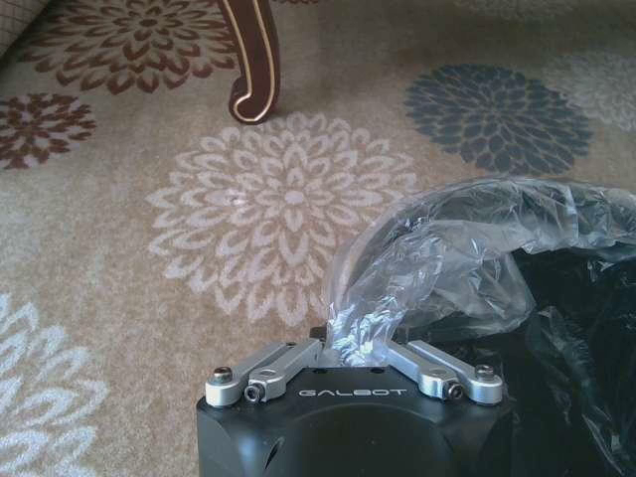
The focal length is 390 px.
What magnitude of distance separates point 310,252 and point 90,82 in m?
0.61

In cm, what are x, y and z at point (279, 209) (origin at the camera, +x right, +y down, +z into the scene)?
(-6.5, -5.4, 61.9)

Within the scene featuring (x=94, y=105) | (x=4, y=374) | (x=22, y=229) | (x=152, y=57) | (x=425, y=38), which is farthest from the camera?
(x=425, y=38)

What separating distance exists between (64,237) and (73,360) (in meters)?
0.20

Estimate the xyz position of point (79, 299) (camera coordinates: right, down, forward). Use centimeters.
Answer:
(-31.7, 7.3, 50.8)

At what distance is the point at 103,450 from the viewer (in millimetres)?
407

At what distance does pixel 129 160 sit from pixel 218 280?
0.981ft

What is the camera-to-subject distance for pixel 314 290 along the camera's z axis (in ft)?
1.76

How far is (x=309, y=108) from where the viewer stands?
0.78m

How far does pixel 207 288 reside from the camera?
52.9 cm

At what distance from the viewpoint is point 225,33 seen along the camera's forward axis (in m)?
0.94

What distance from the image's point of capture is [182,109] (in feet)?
2.49

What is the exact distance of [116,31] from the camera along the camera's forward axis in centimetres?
91.9

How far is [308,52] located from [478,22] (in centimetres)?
50.1

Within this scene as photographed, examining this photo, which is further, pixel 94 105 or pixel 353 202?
pixel 94 105

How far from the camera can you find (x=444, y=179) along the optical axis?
2.237ft

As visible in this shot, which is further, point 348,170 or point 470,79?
point 470,79

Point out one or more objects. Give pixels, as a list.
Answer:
- crinkly bag (417, 268)
